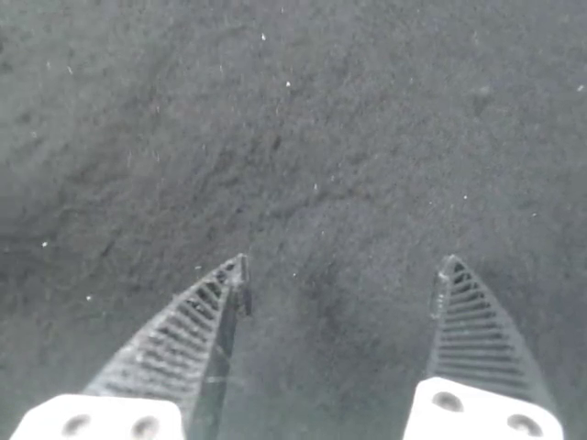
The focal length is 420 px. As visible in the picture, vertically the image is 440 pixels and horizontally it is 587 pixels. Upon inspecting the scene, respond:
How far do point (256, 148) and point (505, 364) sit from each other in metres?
0.116

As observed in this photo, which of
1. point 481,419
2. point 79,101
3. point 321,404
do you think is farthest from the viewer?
point 79,101

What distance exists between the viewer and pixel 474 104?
0.174 metres

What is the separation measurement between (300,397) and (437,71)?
0.141 metres

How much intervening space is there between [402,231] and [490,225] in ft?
0.112

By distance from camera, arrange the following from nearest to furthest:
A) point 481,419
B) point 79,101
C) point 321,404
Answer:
1. point 481,419
2. point 321,404
3. point 79,101

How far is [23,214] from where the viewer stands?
16.2cm

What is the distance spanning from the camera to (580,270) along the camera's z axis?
0.519 ft

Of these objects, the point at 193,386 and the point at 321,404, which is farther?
the point at 321,404

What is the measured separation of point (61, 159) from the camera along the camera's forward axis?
0.167 metres

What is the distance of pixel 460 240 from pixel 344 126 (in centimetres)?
6.4

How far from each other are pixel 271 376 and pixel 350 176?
81 mm

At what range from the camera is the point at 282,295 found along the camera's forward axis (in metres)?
0.156

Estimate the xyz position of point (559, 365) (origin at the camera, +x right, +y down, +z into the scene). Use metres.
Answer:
(0.098, 0.055, 0.150)

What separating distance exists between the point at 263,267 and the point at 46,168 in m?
0.095

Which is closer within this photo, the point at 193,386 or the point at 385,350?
the point at 193,386

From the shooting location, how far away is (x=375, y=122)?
17.2cm

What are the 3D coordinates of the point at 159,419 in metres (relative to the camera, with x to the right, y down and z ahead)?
(-0.023, 0.036, 0.074)

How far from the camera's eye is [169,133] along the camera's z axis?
170 millimetres

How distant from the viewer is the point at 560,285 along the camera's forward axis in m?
0.157

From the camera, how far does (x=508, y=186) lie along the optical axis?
0.166 m

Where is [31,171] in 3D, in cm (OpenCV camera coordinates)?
(-10.2, -1.7, 16.6)
